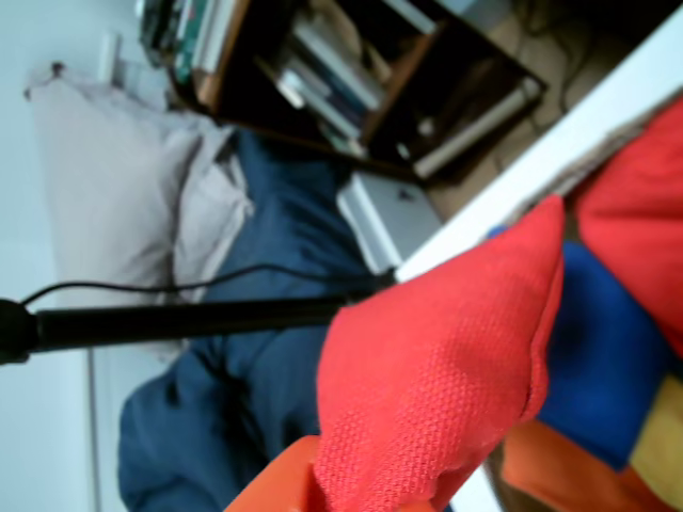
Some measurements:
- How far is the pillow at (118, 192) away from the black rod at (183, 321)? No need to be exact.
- 572 millimetres
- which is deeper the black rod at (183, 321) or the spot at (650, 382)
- The black rod at (183, 321)
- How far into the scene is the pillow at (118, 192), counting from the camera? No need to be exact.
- 697 millimetres
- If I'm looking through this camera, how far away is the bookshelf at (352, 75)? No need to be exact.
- 570 millimetres
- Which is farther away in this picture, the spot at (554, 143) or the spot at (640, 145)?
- The spot at (554, 143)
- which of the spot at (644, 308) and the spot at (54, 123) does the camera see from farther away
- The spot at (54, 123)
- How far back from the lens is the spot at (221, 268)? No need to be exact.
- 777 millimetres
